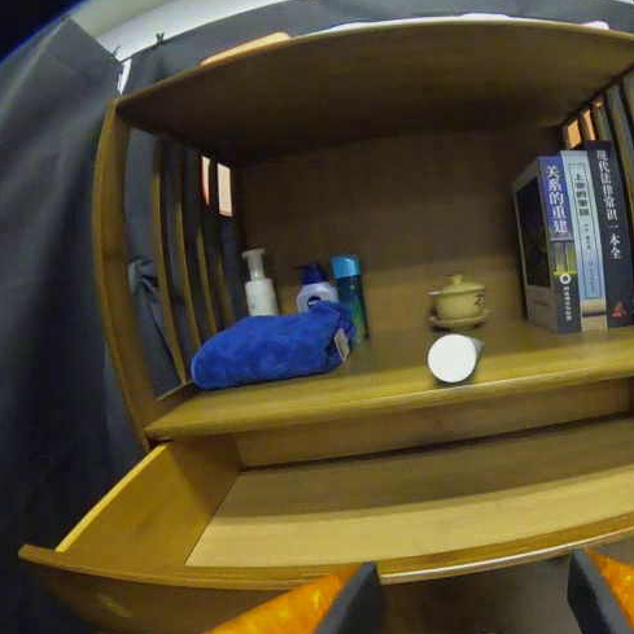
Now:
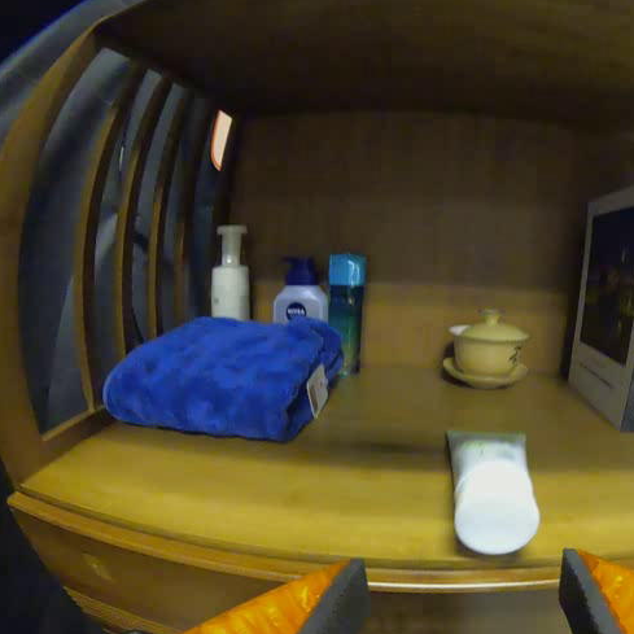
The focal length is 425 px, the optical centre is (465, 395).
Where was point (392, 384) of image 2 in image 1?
[395, 343]
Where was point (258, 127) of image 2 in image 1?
[253, 172]
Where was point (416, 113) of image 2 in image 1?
[367, 142]
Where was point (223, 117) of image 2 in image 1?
[223, 169]
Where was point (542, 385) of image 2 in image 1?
[511, 323]
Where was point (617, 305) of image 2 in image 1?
[539, 249]
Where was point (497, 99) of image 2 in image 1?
[423, 121]
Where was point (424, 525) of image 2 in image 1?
[420, 383]
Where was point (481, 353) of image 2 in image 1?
[453, 303]
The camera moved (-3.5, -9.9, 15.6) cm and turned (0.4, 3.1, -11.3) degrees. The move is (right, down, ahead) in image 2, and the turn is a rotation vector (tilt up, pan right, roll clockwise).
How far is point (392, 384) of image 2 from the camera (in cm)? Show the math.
Match in image 1: (395, 343)
Lens distortion: too large to triangulate
Depth by eye ≈ 46.1 cm
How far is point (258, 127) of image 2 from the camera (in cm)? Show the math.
Match in image 1: (253, 172)
Lens distortion: too large to triangulate
Depth by eye ≈ 40.6 cm
